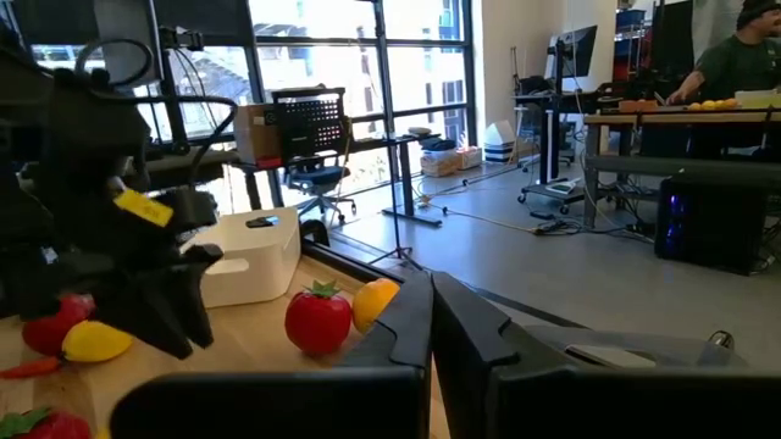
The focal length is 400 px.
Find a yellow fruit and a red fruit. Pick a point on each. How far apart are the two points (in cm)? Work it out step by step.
Yellow fruit: at (378, 292), depth: about 41.9 cm
Red fruit: at (319, 317), depth: about 38.5 cm
Difference across the image: about 6.0 cm
Depth difference = 41.9 - 38.5 = 3.4 cm
Total distance = sqrt(difference across the image^2 + depth difference^2) = sqrt(6.0^2 + 3.4^2) = 6.9 cm
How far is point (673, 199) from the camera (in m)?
2.514
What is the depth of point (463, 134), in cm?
532.4
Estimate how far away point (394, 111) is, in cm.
470.3
